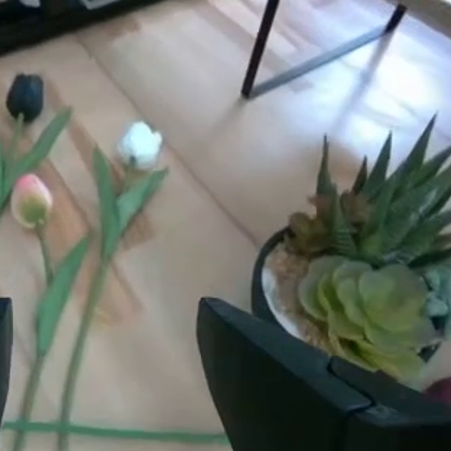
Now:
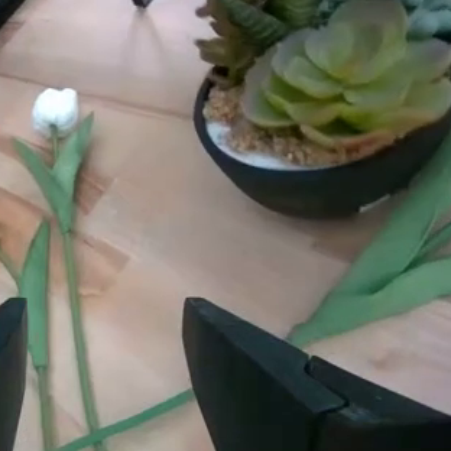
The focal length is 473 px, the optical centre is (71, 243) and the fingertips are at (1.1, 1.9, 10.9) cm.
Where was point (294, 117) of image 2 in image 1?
[328, 320]
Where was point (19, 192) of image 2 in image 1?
[75, 191]
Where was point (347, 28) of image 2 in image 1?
[390, 283]
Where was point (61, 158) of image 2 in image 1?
[128, 193]
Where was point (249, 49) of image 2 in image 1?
[323, 244]
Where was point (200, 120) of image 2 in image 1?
[260, 263]
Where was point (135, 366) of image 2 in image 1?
[112, 391]
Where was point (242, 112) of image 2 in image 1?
[296, 288]
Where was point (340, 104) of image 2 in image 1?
[359, 334]
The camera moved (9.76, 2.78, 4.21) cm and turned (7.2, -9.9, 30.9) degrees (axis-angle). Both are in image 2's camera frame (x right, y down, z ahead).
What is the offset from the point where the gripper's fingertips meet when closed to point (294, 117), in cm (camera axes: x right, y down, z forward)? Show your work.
Same point in image 1: (328, 320)
Lens distortion: small
With the camera's turn undone = (328, 320) rotated by (-7.2, 9.9, -30.9) degrees = (467, 205)
Parallax in x = 467 - 294 = 173 px
Pixels from centre = 467 - 71 = 396 px
Depth = (focal length * move right - pixels from centre * move ahead) / parallax = (473 * 9.76 - 396 * 4.21) / 173 = (4616.48 - 1667.16) / 173 = 2949.32 / 173 = 17.0 cm
Right of the camera = (x - centre x) * depth / focal length = (294 - 71) * 17.0 / 473 = 8.0 cm
Down from the camera = (y - centre y) * depth / focal length = (117 - 243) * 17.0 / 473 = -4.5 cm
Offset = (right, down, depth) - fingertips = (8.0, -4.5, 17.0) - (1.1, 1.9, 10.9) = (6.9, -6.4, 6.1) cm
Between the fingers? no
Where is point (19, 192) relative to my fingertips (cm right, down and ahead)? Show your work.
Same point in image 1: (75, 191)
Lens distortion: small
With the camera's turn undone = (75, 191) rotated by (-7.2, 9.9, -30.9) degrees = (142, 231)
Parallax in x = 142 - 19 = 123 px
Pixels from centre = 142 - 71 = 71 px
Depth = (focal length * move right - pixels from centre * move ahead) / parallax = (473 * 9.76 - 71 * 4.21) / 123 = (4616.48 - 298.91) / 123 = 4317.57 / 123 = 35.1 cm
Right of the camera = (x - centre x) * depth / focal length = (19 - 71) * 35.1 / 473 = -3.9 cm
Down from the camera = (y - centre y) * depth / focal length = (192 - 243) * 35.1 / 473 = -3.8 cm
Offset = (right, down, depth) - fingertips = (-3.9, -3.8, 35.1) - (1.1, 1.9, 10.9) = (-5.0, -5.7, 24.2) cm
Between the fingers? no
